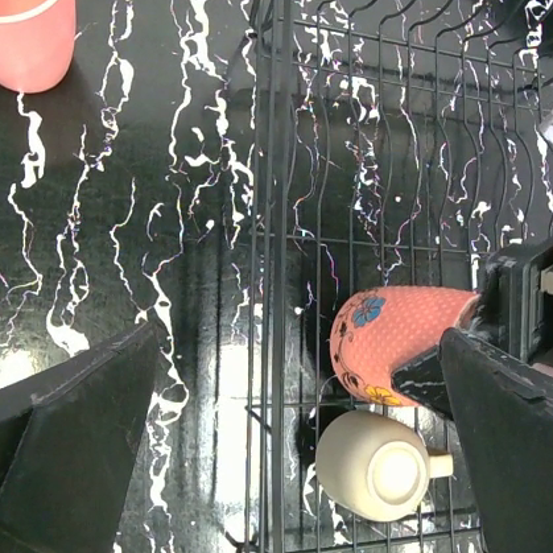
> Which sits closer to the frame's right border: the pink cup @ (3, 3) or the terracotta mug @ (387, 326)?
The terracotta mug.
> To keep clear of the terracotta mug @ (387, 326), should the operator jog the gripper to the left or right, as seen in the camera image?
Left.
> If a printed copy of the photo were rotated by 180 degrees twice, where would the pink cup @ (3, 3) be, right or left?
Left.
